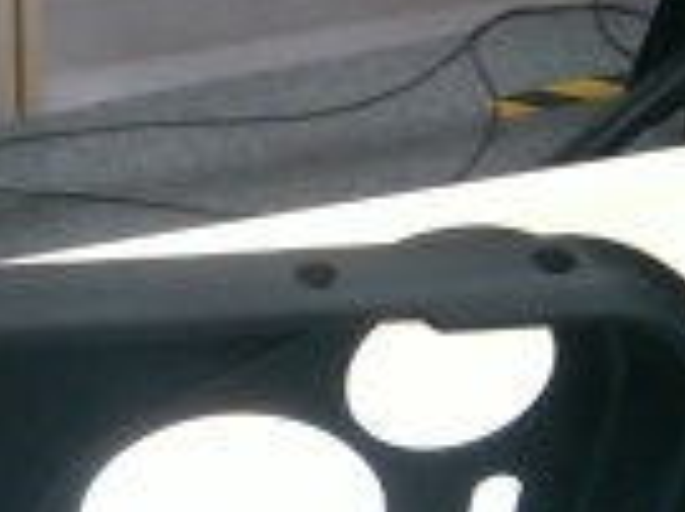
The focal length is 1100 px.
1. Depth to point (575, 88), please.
about 1.83 metres
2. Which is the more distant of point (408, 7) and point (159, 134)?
point (408, 7)
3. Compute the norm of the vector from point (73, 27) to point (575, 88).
about 0.79 metres
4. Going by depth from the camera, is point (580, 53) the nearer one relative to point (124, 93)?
no
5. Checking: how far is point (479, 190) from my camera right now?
about 0.43 metres
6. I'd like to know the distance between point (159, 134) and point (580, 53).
about 0.73 metres
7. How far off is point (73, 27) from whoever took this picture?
about 1.76 metres
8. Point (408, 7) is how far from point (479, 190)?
about 1.57 metres
